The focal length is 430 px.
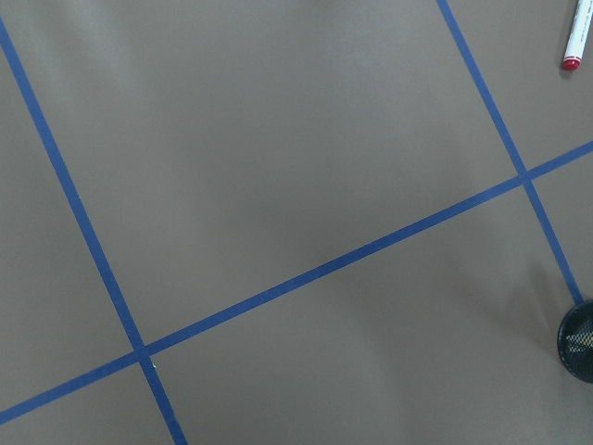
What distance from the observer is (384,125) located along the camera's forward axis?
0.417 meters

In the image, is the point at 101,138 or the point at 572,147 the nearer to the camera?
the point at 101,138

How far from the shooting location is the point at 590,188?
43.4cm

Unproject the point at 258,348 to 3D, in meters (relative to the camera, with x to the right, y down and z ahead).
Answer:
(-0.035, 0.114, 0.396)

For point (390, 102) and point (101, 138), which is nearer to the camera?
point (101, 138)

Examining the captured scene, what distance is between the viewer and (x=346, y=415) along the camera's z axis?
40.0 centimetres

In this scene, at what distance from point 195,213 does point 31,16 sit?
9.18 inches

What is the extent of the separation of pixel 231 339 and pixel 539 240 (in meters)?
0.316

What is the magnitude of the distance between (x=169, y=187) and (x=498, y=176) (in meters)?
0.318

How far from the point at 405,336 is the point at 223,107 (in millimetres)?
276

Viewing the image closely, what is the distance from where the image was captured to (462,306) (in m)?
0.415

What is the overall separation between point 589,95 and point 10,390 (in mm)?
620

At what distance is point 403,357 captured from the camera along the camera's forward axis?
40.8cm

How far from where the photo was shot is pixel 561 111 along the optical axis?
435 millimetres

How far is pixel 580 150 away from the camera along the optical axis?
43.5 centimetres

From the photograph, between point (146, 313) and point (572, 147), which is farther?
point (572, 147)

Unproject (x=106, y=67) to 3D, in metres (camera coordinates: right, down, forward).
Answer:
(-0.175, -0.144, 0.394)

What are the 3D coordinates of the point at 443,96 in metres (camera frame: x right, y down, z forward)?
(0.145, -0.126, 0.424)

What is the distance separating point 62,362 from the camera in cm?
37.9

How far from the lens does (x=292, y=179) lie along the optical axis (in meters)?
0.406

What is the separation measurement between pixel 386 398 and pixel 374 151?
0.768 feet
